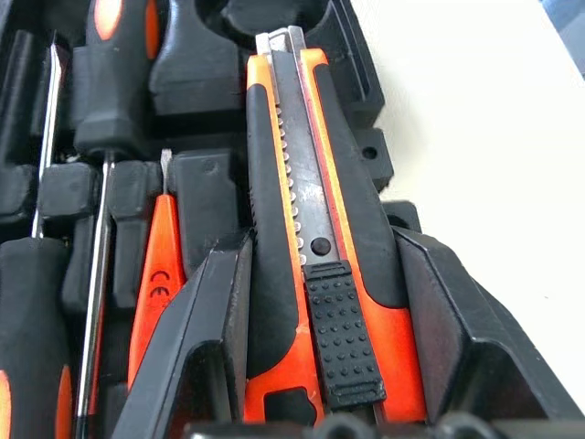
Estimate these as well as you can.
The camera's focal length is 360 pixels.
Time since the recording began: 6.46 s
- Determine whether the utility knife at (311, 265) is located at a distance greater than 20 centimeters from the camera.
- No.
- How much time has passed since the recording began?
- 6.46 s
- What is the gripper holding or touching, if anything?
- The gripper's dark jaws are on either side of an orange and black utility knife and seem to be gripping it.
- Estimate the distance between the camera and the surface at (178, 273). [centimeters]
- 10.5 centimeters.
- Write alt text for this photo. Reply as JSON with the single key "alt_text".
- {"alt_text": "Close-up from a gripper camera of an orange and black utility knife between dark jaws, above a black tool case with screwdrivers, next to a pale surface."}
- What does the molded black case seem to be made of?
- Hard black plastic
